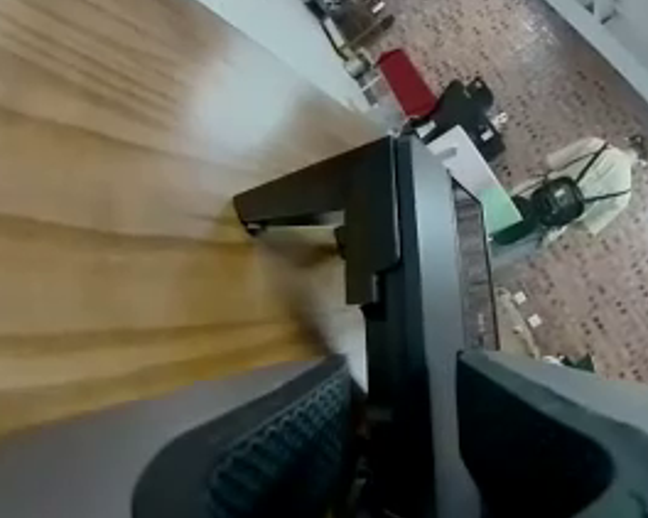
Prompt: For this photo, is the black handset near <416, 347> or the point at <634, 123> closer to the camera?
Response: the black handset near <416, 347>

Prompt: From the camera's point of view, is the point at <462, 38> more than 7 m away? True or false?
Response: false

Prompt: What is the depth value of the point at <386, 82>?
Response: around 301.2 cm

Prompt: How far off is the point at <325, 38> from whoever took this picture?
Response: around 401.0 cm

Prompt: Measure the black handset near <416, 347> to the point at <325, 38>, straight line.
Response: around 472.1 cm

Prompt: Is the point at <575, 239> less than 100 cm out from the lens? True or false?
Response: false

